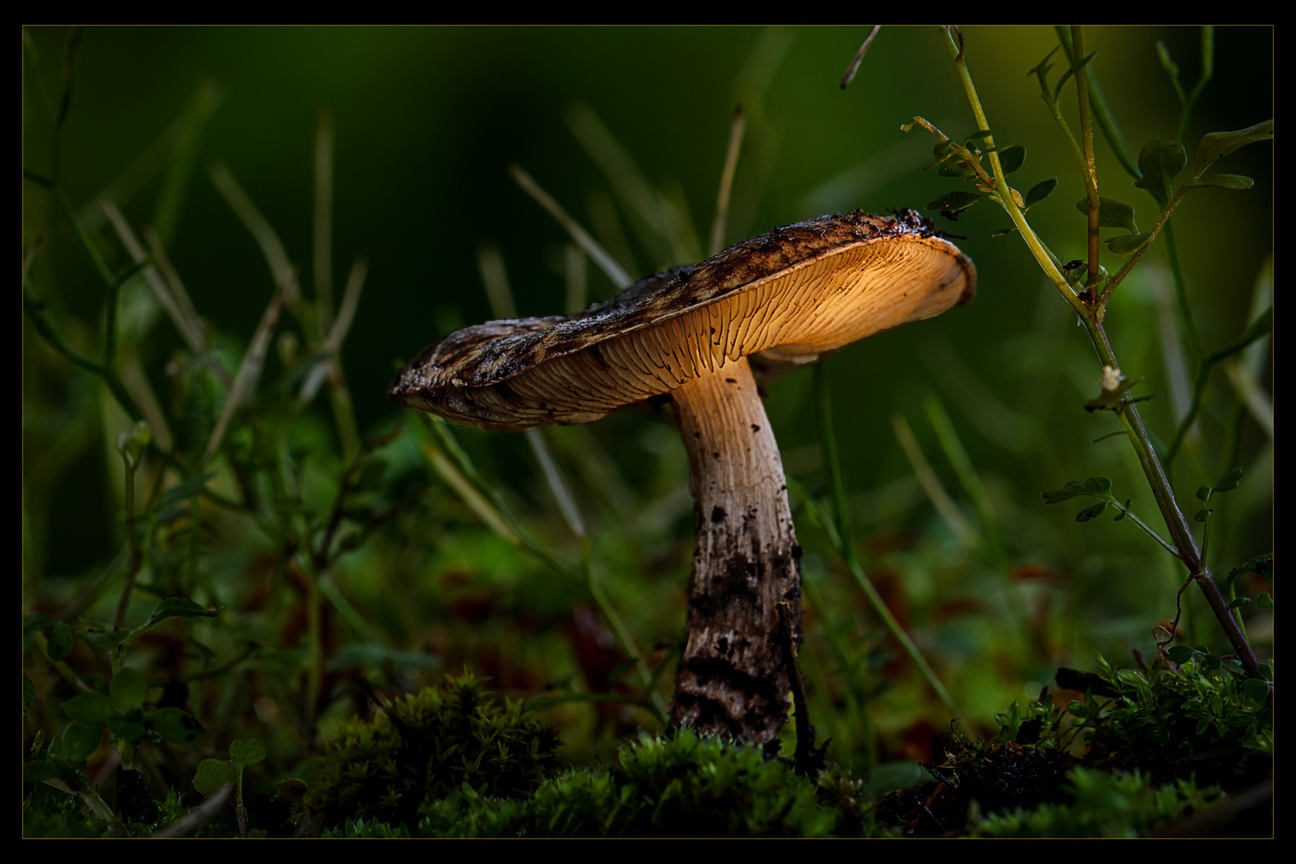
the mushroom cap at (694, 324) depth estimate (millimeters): 106
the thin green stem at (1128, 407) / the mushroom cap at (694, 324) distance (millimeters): 50
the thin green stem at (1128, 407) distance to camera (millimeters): 96
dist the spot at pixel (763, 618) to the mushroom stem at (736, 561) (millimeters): 9
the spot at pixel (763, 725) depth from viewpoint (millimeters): 117
